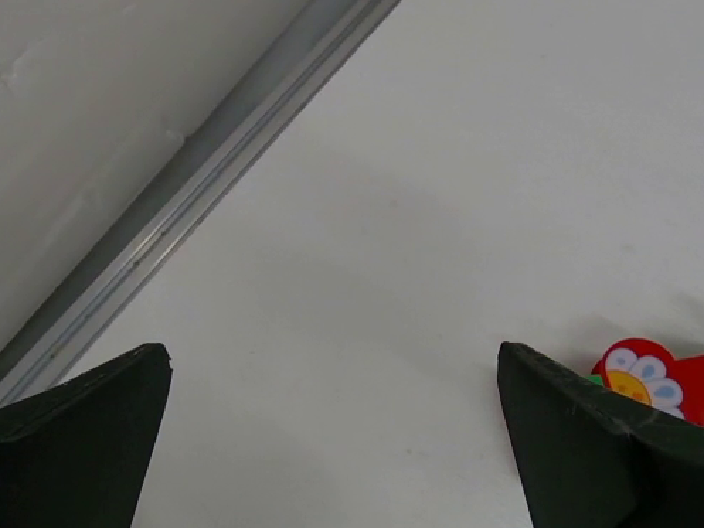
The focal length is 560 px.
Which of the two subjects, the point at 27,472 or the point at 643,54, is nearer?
the point at 27,472

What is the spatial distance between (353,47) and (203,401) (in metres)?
0.297

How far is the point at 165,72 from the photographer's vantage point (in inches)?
16.47

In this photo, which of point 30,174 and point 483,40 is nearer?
point 30,174

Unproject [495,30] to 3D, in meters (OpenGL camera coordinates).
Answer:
(0.114, 0.187, -0.453)

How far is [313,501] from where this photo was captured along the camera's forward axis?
0.298 m

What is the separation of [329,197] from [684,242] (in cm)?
23.7

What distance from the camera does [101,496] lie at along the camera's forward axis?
109 mm

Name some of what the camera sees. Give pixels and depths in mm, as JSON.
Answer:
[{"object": "metal rail", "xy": [220, 187], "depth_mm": 399}]

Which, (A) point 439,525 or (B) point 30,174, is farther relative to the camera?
(B) point 30,174

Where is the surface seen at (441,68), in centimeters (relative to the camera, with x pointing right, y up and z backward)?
(6.9, 15.1, -43.7)

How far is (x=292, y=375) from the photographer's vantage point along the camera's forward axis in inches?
13.03

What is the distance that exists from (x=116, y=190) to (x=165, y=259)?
10.1 cm

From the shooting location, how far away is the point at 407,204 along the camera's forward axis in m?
0.383

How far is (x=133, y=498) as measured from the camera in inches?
4.94

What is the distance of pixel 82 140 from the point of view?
38.2cm

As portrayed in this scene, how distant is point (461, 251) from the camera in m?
0.365
